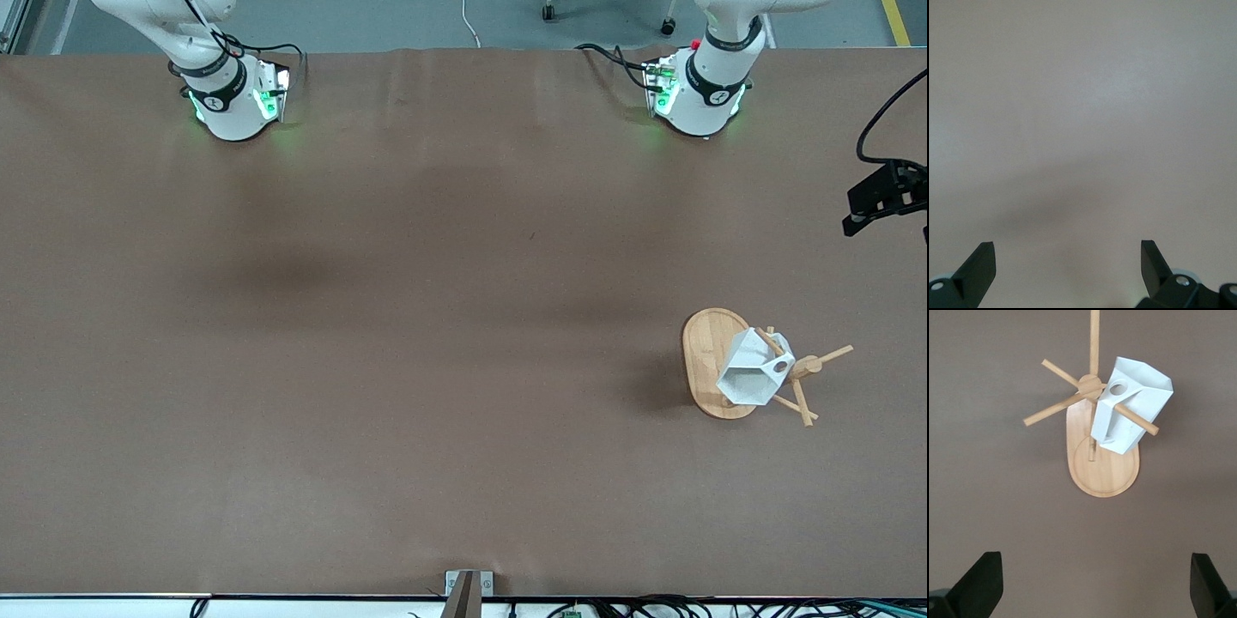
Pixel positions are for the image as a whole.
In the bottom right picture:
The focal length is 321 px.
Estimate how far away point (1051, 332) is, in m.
0.604
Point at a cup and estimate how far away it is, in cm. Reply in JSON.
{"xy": [1132, 408], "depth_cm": 37.2}
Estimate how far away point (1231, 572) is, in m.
0.660
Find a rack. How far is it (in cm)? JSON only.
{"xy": [1102, 475], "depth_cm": 62.4}
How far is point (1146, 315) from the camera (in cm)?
60.4
